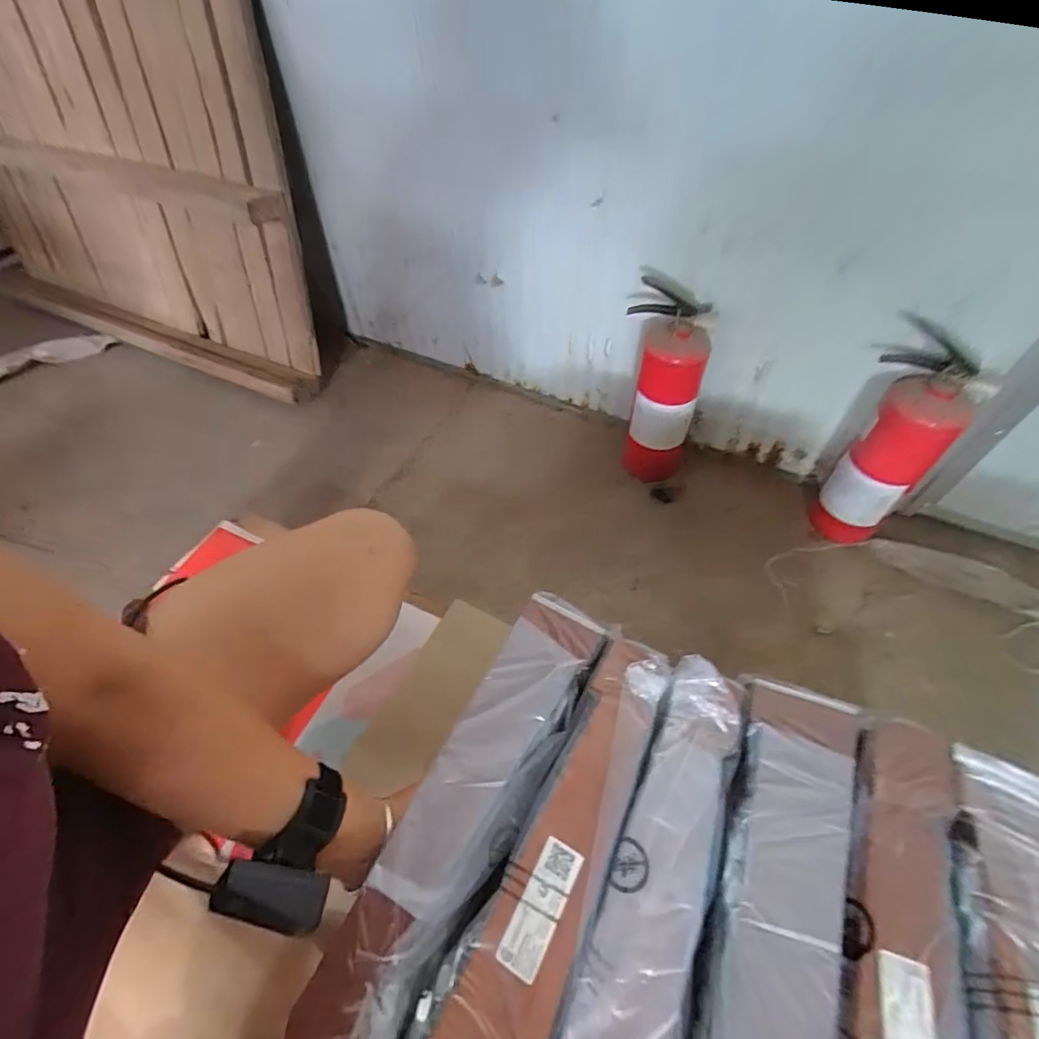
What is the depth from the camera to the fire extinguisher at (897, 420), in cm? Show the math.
Edges: (941, 326), (840, 544)
Physical size parallel to the image plane ≈ 39.1 cm
Size in pixels = √((941 - 840)² + (544 - 326)²) = 240 px
Focal length ≈ 500 px
Depth = focal length · physical size / size in pixels = 500 · 39.1 / 240 = 81.5 cm
